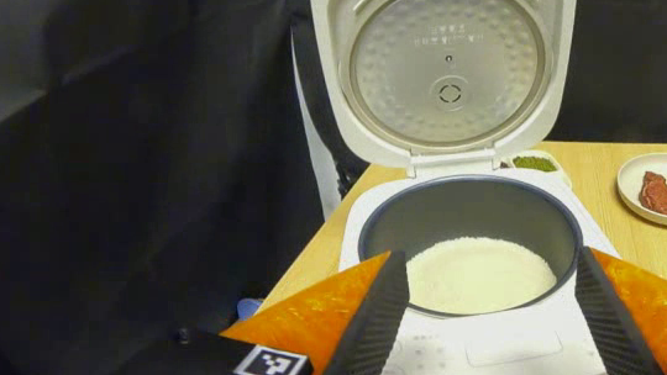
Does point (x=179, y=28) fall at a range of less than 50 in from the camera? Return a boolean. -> True
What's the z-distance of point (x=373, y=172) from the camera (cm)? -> 79.8 cm
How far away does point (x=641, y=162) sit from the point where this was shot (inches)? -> 21.5 in
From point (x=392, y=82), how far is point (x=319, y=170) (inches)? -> 37.1 in
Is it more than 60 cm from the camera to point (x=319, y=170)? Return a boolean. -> True
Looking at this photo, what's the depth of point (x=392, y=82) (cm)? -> 37.8 cm
